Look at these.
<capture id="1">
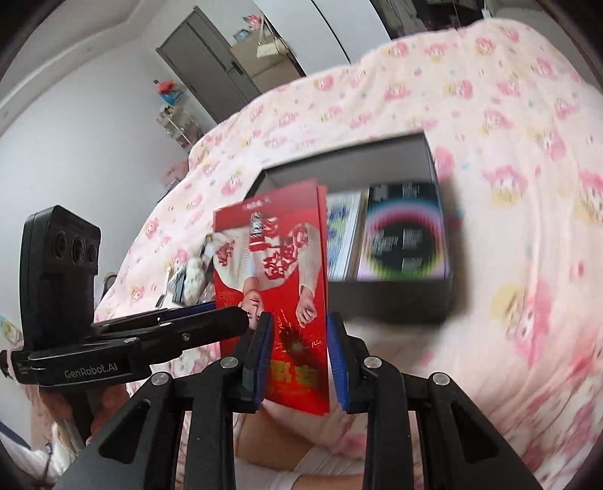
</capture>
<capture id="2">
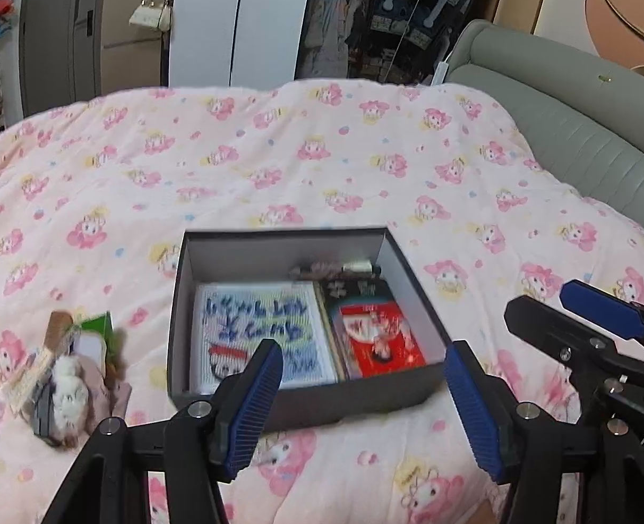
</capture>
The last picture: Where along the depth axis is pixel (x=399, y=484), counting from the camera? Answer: 27.3 centimetres
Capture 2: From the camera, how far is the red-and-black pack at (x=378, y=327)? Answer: 41.4 centimetres
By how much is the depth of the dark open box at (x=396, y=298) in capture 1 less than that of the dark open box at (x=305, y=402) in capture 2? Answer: 10.0 centimetres
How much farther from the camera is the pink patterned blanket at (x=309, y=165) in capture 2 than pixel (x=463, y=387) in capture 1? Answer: 64.0 centimetres
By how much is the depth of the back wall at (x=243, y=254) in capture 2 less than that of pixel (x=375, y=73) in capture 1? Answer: 11.3 centimetres
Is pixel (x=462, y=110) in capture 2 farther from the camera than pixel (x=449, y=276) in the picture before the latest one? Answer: Yes
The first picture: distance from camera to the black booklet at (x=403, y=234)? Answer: 26.2 centimetres
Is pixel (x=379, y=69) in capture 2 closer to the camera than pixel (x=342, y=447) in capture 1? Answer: No
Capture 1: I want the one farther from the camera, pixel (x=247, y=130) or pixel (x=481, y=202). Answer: Pixel (x=247, y=130)
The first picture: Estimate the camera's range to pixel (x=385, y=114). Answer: 50.7 centimetres
